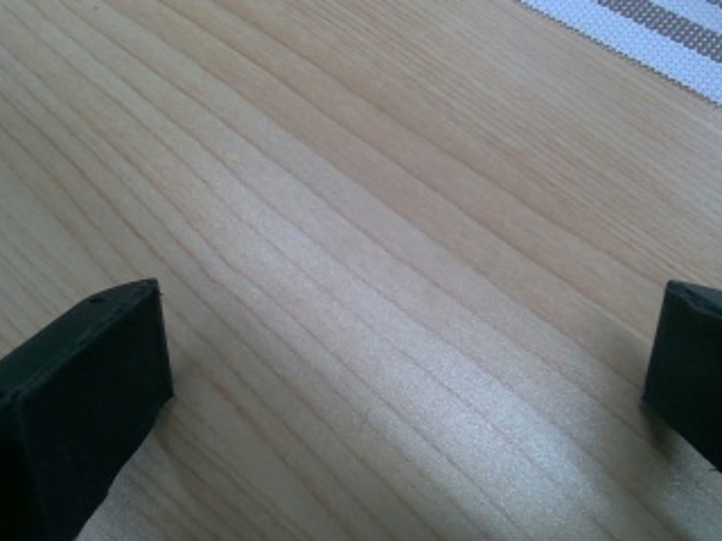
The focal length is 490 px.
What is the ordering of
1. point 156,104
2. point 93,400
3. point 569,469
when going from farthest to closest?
1. point 156,104
2. point 569,469
3. point 93,400

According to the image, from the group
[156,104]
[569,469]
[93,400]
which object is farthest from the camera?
[156,104]

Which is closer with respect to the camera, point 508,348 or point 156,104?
point 508,348

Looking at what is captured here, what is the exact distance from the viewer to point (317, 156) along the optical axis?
0.402 ft

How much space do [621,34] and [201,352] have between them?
14.3cm

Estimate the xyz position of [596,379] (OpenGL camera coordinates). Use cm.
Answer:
(4.8, -2.2, -9.9)

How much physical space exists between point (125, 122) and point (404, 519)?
0.380ft

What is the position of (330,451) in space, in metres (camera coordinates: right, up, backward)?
(-0.006, -0.035, -0.093)

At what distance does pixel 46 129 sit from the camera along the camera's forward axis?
0.417 ft

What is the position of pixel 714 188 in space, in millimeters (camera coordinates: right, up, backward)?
(86, 20, -118)

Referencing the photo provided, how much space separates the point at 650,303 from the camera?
0.106 m

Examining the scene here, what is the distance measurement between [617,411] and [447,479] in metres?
0.036

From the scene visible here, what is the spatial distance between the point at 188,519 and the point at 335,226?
0.216 feet

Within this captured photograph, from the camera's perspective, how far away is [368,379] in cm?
9.9

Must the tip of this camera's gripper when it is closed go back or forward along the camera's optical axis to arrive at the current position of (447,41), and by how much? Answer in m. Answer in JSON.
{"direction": "forward", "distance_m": 0.028}

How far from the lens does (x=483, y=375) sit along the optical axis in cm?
9.9

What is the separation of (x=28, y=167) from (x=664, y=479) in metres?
0.157

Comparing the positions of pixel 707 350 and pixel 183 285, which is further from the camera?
pixel 183 285

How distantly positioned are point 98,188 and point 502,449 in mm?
109

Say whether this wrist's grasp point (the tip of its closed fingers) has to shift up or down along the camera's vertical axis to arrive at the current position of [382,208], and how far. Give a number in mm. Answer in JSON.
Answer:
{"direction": "up", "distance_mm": 21}

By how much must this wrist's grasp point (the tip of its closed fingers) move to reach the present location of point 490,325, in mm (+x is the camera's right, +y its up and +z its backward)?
(18, -5, 9)

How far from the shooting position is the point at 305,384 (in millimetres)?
99

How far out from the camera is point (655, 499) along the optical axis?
8.9cm

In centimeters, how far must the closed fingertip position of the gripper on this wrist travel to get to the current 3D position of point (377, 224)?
1.8

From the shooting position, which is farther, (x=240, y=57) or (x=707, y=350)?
(x=240, y=57)

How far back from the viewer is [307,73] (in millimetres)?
135

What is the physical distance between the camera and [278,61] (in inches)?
5.39
